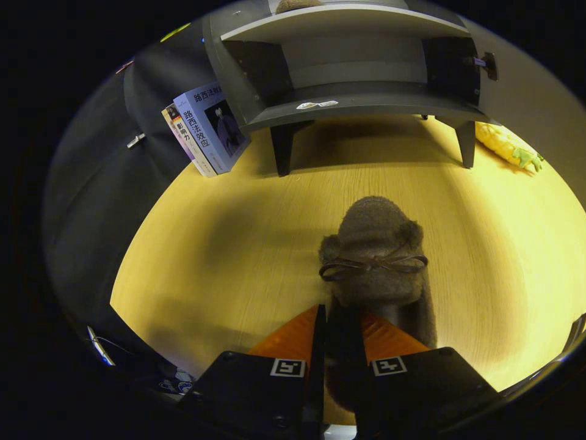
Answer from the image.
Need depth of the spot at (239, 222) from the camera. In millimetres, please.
Roughly 300 mm
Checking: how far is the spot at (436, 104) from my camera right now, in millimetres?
Roughly 165 mm
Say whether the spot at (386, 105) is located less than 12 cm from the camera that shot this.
No
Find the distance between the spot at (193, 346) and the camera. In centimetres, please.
Roughly 20.0 cm
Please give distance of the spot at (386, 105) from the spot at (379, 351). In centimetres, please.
Roughly 26.5 cm
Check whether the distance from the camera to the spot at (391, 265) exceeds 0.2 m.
No
